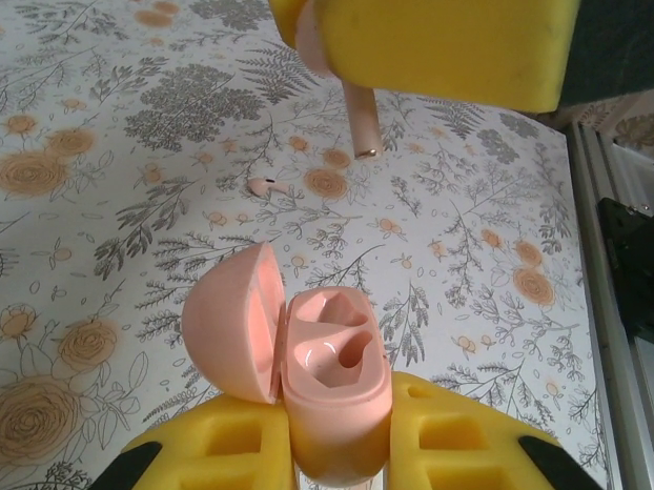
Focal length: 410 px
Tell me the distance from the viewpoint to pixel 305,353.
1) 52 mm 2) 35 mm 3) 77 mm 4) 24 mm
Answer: 3
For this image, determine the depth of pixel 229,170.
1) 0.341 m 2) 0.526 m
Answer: 1
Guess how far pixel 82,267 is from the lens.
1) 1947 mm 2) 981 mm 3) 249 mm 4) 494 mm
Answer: 3
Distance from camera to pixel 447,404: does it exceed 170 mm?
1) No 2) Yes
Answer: 1
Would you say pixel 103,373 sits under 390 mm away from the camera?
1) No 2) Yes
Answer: 2
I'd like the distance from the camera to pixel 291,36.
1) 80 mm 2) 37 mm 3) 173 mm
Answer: 1
